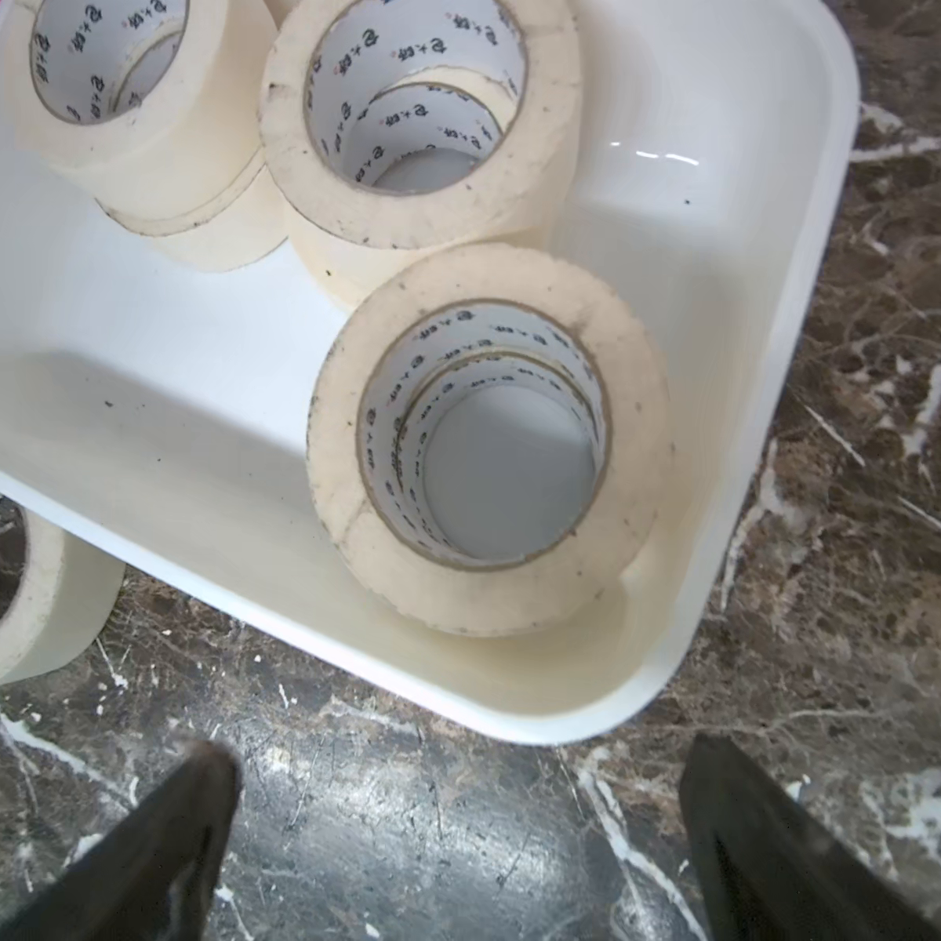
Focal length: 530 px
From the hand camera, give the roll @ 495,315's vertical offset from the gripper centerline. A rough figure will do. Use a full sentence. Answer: From the hand camera's perspective, the roll @ 495,315 is offset from the gripper centerline by 5 cm up.
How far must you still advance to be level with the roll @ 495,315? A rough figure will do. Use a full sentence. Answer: For the fingertips to be even with the roll @ 495,315, the arm must advance 12 cm.
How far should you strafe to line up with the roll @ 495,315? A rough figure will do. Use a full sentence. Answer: The left/right gap between the gripper fingers and the roll @ 495,315 measures 1 cm right.
